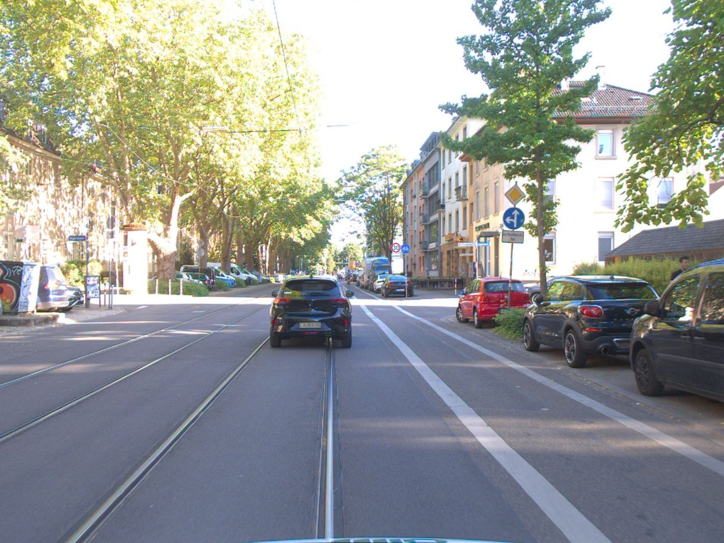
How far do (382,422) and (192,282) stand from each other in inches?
1786

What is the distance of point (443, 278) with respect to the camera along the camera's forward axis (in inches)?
2625

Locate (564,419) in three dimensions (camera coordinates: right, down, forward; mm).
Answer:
(2254, 1567, 8170)

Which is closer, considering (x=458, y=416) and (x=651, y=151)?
(x=458, y=416)

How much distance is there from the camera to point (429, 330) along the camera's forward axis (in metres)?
21.0

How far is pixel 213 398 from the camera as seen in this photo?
359 inches

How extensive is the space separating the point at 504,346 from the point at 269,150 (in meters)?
36.2

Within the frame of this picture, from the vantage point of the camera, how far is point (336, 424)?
24.5 feet

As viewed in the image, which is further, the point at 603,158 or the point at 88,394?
the point at 603,158

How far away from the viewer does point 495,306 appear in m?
21.2

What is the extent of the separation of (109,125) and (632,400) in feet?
147

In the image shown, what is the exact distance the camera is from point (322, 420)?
7.71 metres

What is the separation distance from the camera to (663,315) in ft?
31.2

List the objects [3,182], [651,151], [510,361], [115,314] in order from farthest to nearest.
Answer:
[3,182] > [115,314] > [651,151] > [510,361]

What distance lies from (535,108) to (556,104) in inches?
23.0

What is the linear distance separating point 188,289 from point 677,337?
132 ft

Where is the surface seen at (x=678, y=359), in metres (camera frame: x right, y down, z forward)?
(3.89, 1.04, 9.03)

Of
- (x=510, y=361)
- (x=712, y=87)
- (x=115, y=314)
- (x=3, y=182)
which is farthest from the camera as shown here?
(x=3, y=182)

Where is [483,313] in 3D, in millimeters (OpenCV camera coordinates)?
(3525, 1164, 21279)

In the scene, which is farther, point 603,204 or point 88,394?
point 603,204

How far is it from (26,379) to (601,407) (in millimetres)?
8048

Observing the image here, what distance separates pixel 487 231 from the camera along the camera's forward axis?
155 ft

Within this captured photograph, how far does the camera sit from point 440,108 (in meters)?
19.7
